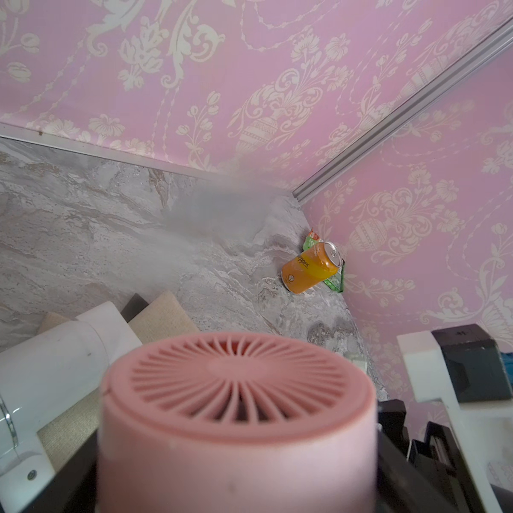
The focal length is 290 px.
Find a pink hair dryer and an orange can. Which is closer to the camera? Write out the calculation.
Pink hair dryer: pixel (231, 399), depth ≈ 6.8 cm
Orange can: pixel (317, 264), depth ≈ 54.3 cm
Depths: 6.8 < 54.3
Answer: pink hair dryer
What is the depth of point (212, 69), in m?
0.426
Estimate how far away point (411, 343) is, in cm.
17.9
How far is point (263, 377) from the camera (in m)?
0.078
